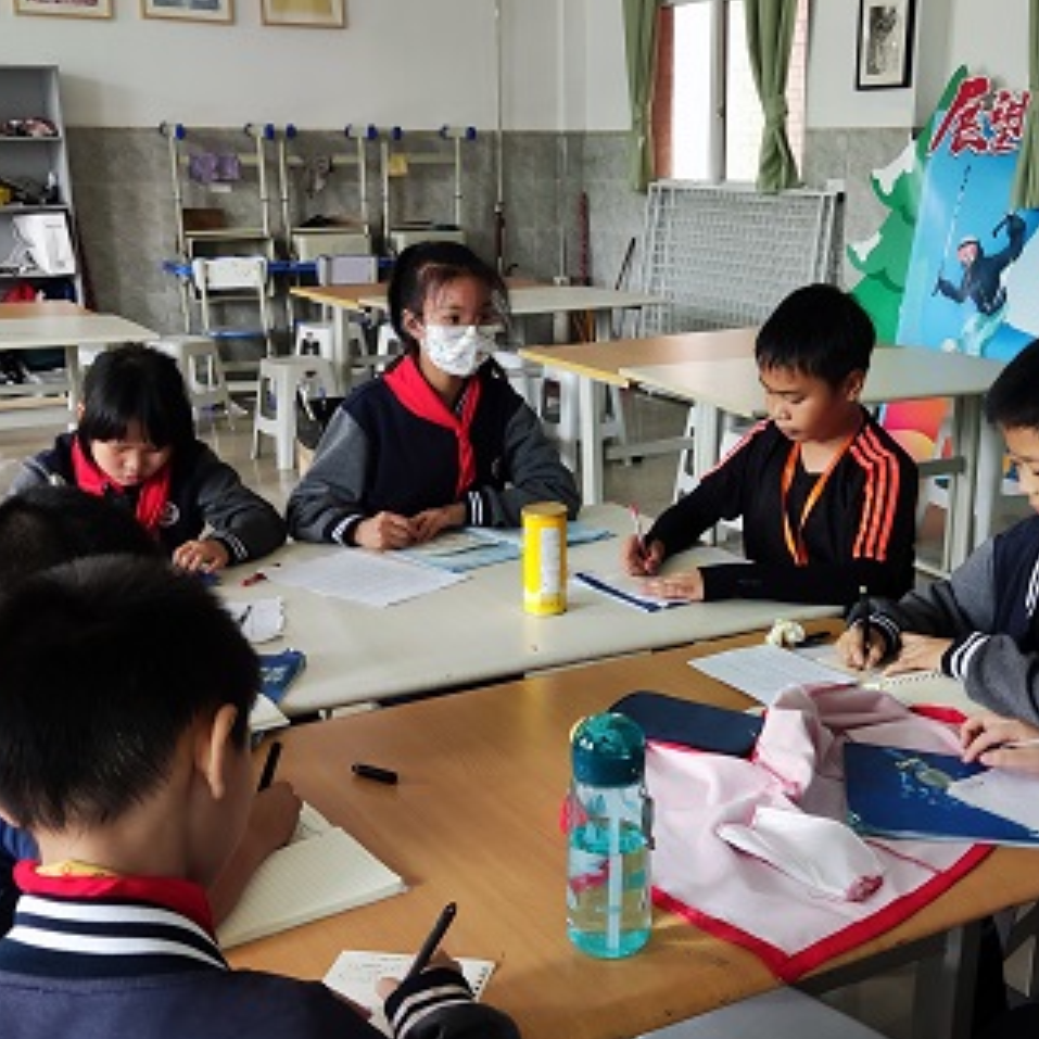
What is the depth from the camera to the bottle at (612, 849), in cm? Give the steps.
Edge pixels: (608, 710), (608, 960)
Actual size parallel to the image plane ≈ 23.4 cm
Apparent size = 960 - 710 = 250 px
Focal length ≈ 1410 px
Distance from the camera = focal length × actual size / apparent size = 1410 × 23.4 / 250 = 132.0 cm
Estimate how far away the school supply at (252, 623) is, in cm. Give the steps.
Edge pixels: (225, 604), (284, 604)
Actual size parallel to the image plane ≈ 9.7 cm
Apparent size = 284 - 225 = 59 px
Distance from the camera = focal length × actual size / apparent size = 1410 × 9.7 / 59 = 231.8 cm
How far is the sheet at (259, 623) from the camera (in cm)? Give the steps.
Edge pixels: (225, 604), (284, 604)
Actual size parallel to the image plane ≈ 9.7 cm
Apparent size = 284 - 225 = 59 px
Distance from the camera = focal length × actual size / apparent size = 1410 × 9.7 / 59 = 231.8 cm
